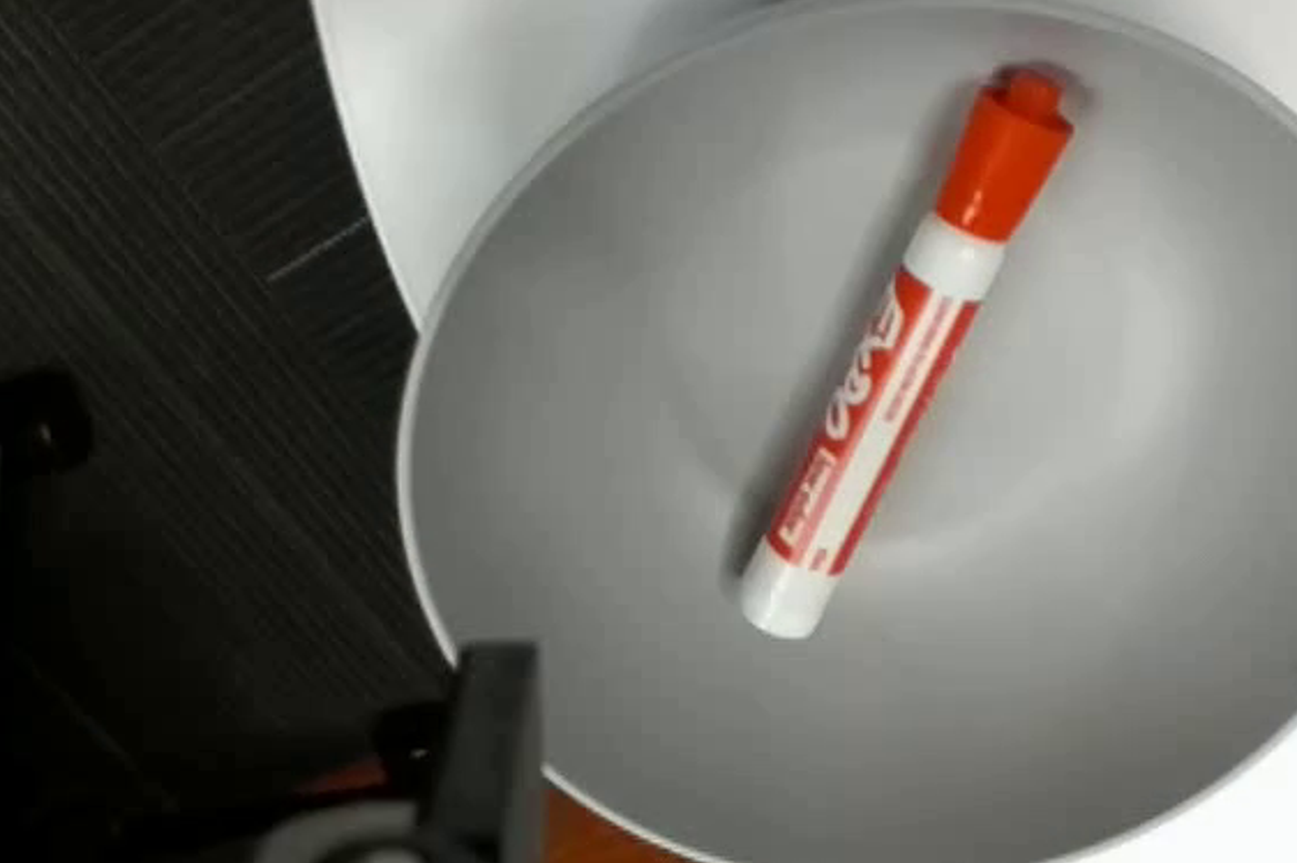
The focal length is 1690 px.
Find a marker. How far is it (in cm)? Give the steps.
Position in the image: (905, 351)
Edges: (771, 632), (1045, 73)
Span in pixels = √((1045 − 771)² + (632 − 73)²) = 623 px
True span ≈ 11.7 cm
Depth = focal length × true span ÷ span in pixels = 1690 × 11.7 ÷ 623 = 31.7 cm
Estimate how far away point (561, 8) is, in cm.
30.2
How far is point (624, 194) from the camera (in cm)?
28.5
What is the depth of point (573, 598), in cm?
31.2
